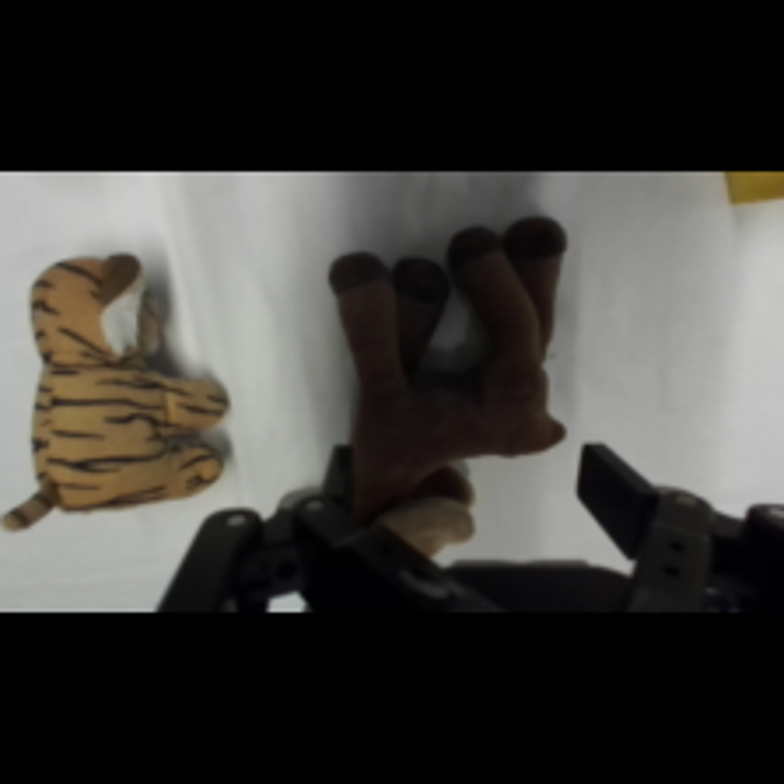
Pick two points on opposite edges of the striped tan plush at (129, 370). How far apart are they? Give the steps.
True size ≈ 12.2 cm
Edge pixels: (112, 507), (142, 267)
Size in the image = √((142 − 112)² + (507 − 267)²) = 242 px
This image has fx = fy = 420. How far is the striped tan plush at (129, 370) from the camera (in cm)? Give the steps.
Distance = focal length × true size / size in the image = 420 × 12.2 / 242 = 21.2 cm
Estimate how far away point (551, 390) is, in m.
0.26
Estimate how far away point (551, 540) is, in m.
0.29
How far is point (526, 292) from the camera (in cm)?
21.7
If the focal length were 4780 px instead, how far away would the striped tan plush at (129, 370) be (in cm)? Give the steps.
Distance = focal length × true size / size in the image = 4780 × 12.2 / 242 = 241.0 cm
